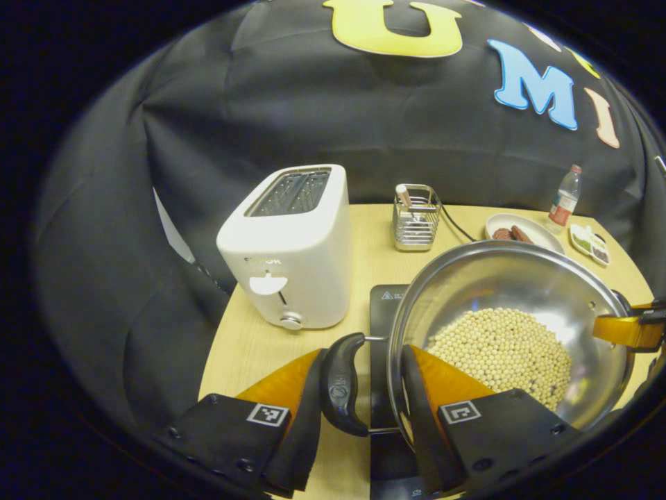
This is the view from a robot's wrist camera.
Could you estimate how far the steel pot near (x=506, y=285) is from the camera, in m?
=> 0.204 meters.
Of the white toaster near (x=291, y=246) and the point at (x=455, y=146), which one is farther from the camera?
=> The point at (x=455, y=146).
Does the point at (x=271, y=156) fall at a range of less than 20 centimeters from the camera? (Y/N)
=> N.
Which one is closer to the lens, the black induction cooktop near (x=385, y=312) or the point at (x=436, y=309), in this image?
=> The point at (x=436, y=309).
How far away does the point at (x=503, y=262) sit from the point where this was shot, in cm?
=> 19.9 centimeters.
